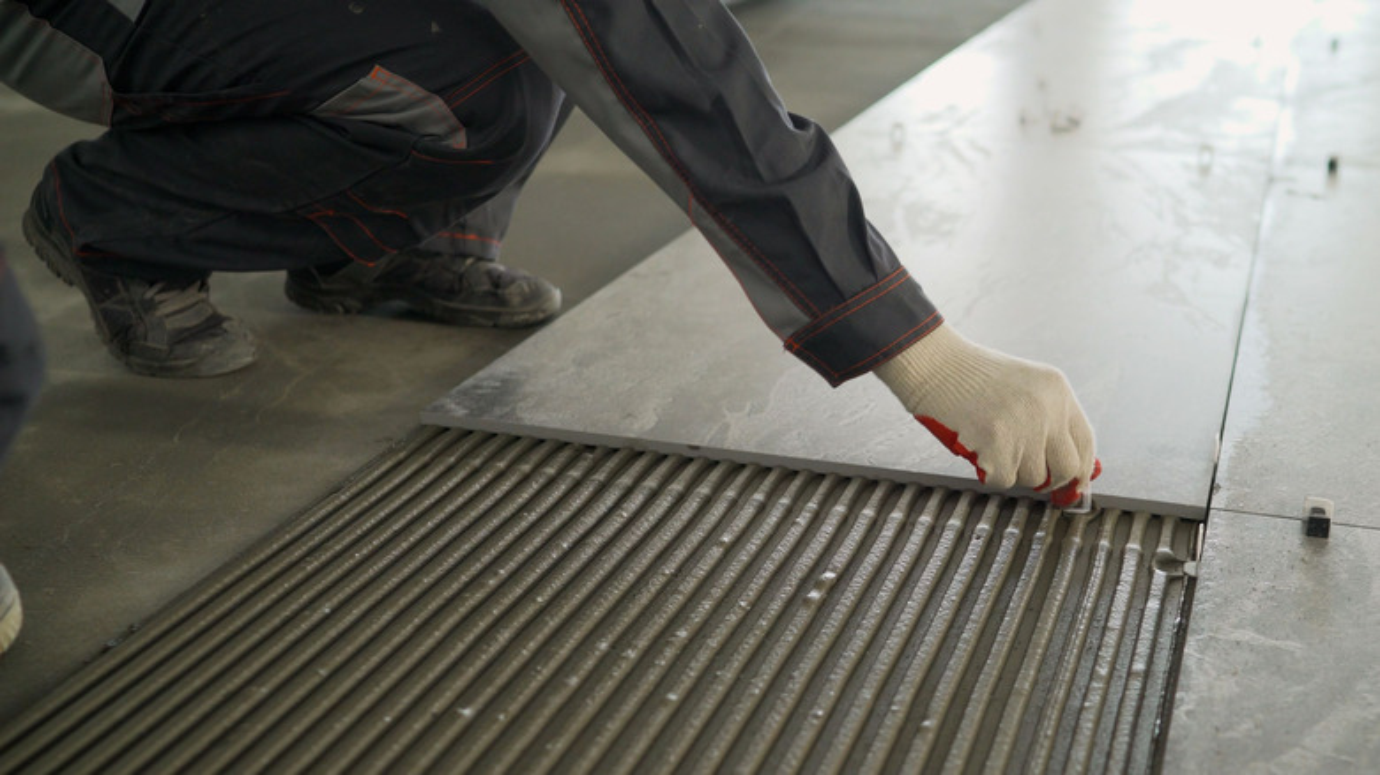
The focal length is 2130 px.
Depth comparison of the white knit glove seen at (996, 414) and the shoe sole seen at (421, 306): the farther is the shoe sole.
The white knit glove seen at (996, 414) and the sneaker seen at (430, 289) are 0.7 m apart.
